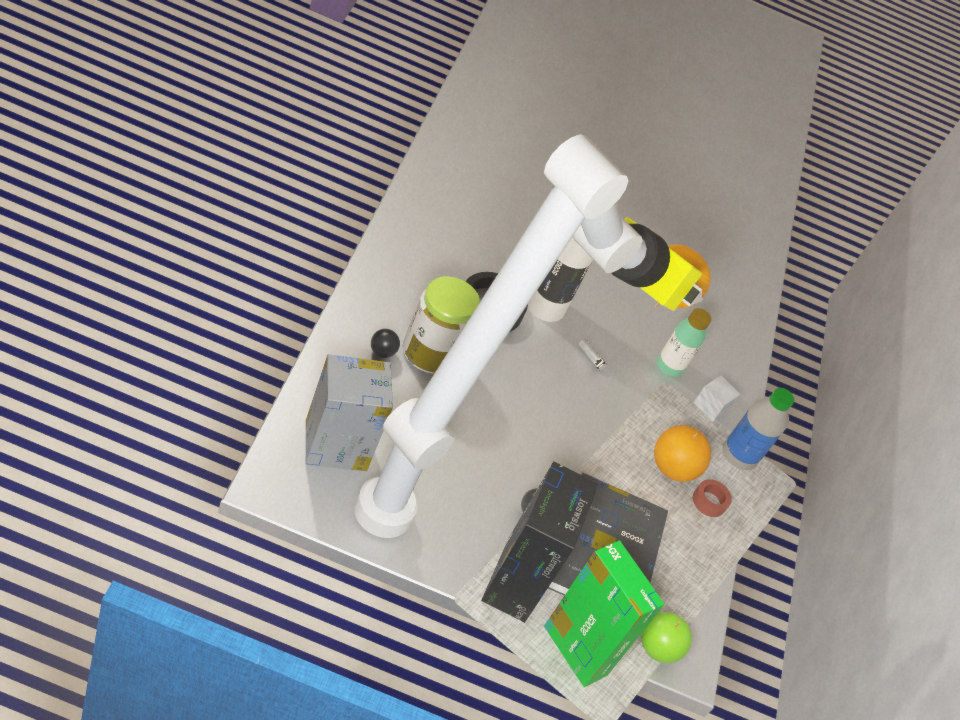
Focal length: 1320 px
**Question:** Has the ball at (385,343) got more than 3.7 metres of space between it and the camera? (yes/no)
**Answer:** No.

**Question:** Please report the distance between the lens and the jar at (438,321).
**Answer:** 1.72 metres.

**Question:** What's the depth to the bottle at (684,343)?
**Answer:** 1.88 metres.

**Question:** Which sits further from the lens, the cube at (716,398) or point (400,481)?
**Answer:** The cube at (716,398).

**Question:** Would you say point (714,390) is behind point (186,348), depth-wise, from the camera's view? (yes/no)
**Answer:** No.

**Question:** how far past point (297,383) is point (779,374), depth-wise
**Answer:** 1.22 metres.

